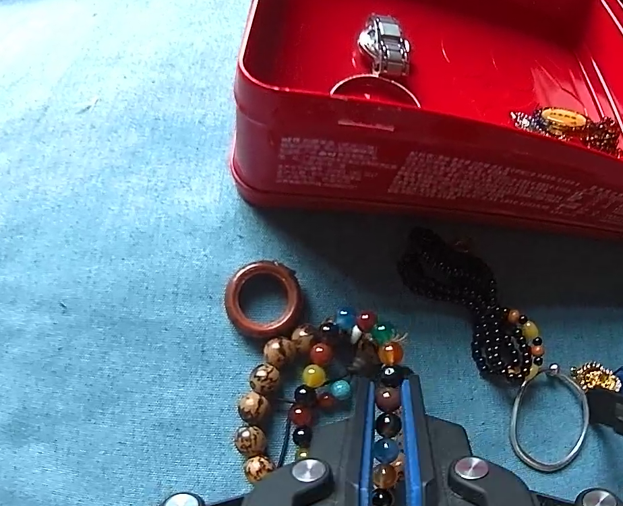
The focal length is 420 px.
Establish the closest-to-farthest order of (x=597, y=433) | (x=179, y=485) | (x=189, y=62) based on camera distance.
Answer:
(x=179, y=485), (x=597, y=433), (x=189, y=62)

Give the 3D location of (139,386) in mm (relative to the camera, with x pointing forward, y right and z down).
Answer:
(142, -67, 48)

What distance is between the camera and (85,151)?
0.575 ft

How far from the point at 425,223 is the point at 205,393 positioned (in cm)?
11.9

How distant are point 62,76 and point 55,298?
13.0cm

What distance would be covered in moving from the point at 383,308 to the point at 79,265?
0.427 feet

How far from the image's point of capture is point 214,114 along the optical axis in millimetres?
191

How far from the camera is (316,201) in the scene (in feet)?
0.552

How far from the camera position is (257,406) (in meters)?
0.138

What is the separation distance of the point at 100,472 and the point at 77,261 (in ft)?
0.277

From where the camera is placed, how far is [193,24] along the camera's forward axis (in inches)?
8.46

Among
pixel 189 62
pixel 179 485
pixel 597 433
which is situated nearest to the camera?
pixel 179 485

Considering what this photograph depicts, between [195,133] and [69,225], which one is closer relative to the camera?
[69,225]

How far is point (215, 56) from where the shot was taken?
206 millimetres

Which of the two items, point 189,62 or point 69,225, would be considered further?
point 189,62

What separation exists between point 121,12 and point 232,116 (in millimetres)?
128

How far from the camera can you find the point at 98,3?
0.712 ft

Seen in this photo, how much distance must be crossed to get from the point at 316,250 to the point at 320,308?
0.97 inches

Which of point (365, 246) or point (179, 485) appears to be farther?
point (365, 246)

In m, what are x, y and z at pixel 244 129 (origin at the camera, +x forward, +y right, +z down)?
(0.134, -0.023, -0.041)

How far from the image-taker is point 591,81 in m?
0.255

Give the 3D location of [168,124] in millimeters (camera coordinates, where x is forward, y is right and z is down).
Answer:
(187, -71, -62)

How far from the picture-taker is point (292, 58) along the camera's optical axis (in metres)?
0.212
